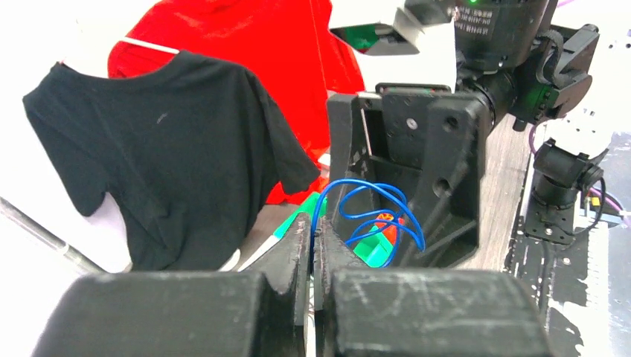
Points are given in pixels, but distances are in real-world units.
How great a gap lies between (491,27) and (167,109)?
1.411 feet

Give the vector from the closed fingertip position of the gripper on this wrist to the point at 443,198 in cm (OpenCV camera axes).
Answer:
(6.7, -0.8, 1.4)

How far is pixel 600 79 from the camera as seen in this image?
1.378 feet

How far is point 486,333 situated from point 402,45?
16.1 cm

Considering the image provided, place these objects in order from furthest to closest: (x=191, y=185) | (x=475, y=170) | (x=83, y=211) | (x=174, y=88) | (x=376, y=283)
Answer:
(x=83, y=211) > (x=191, y=185) > (x=174, y=88) > (x=475, y=170) > (x=376, y=283)

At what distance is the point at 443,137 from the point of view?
159 millimetres

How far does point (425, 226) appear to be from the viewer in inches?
6.61

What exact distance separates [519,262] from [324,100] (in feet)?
1.628

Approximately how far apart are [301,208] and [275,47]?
32.6 cm

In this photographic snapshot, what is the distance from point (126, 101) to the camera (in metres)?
0.470

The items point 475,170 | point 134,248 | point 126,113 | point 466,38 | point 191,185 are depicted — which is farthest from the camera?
point 134,248

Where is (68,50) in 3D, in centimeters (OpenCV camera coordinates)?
(-43.1, -22.6, 55.4)

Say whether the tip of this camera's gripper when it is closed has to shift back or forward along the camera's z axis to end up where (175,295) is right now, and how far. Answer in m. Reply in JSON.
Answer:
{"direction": "back", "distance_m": 0.116}

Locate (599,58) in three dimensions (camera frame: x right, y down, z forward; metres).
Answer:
(0.363, -0.156, 0.406)

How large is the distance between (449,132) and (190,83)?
38.7 cm

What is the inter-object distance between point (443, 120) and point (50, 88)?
0.557 m

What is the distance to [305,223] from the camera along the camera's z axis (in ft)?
0.413

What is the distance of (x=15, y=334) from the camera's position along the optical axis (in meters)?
0.584

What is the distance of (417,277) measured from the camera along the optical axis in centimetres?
3.4

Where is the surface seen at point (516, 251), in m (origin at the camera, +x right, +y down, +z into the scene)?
(0.348, 0.124, 0.553)

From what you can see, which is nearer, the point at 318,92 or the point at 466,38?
the point at 466,38

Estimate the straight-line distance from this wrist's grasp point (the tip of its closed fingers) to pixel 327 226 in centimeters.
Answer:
2.9

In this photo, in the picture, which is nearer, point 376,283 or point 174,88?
point 376,283

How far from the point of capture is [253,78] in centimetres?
43.5

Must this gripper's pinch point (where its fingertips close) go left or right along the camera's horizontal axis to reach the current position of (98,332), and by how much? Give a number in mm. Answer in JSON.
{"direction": "left", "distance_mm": 18}

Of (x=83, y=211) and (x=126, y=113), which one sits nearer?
(x=126, y=113)

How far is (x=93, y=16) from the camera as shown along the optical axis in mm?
570
